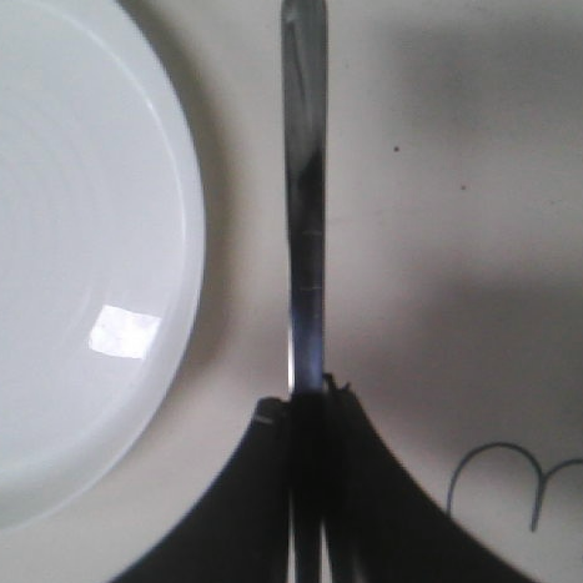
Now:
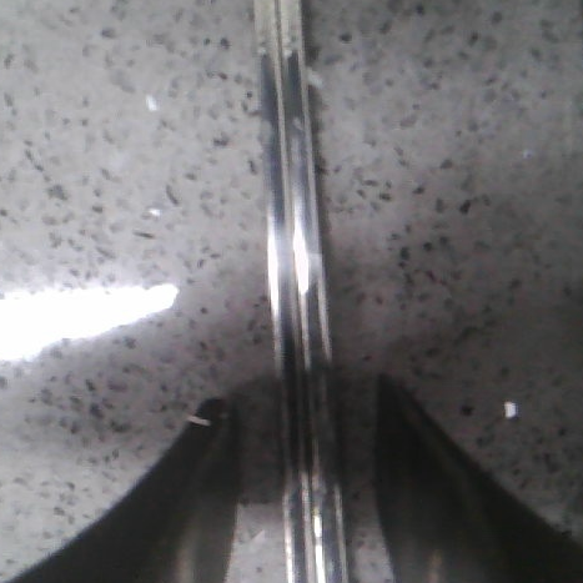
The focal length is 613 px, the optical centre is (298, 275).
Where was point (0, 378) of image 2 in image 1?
out of view
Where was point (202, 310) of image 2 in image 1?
out of view
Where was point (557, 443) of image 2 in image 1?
out of view
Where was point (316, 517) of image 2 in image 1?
out of view
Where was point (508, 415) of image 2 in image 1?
out of view
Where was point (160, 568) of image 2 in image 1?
on the gripper
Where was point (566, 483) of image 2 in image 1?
out of view
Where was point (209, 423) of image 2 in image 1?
on the gripper
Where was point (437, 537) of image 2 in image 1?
on the gripper
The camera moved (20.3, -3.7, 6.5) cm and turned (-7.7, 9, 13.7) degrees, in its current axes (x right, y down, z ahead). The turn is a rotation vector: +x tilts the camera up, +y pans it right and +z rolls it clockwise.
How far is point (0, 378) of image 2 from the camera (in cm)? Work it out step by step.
In image 1: out of view, so can't triangulate
Estimated depth ≈ 12.1 cm
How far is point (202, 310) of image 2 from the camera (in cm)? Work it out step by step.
In image 1: out of view, so can't triangulate
Estimated depth ≈ 11.9 cm
